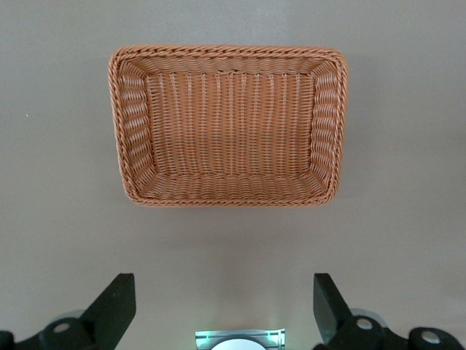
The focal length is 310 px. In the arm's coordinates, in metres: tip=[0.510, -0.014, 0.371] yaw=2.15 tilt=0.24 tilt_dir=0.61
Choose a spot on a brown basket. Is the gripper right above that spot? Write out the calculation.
Brown basket: pixel (227, 125)
Where the gripper would land: (235, 130)
Offset right in the image ≈ -0.014 m
Offset up in the image ≈ 0.009 m
Image right, in the arm's axes = (cos(yaw), sin(yaw)) = (cos(2.15), sin(2.15)) = (-0.547, 0.837)
Image up, in the arm's axes = (-sin(yaw), cos(yaw)) = (-0.837, -0.547)
Move = offset right · image right + offset up · image up = -0.014 · (-0.547, 0.837) + 0.009 · (-0.837, -0.547) = (0.000, -0.017) m
New position = tip + move = (0.510, -0.014) + (0.000, -0.017) = (0.510, -0.031) m
Length of the move = √(0.000² + (-0.017)²) = 0.017 m
Lined up (within 0.02 m)? 0.017 < 0.02, so yes
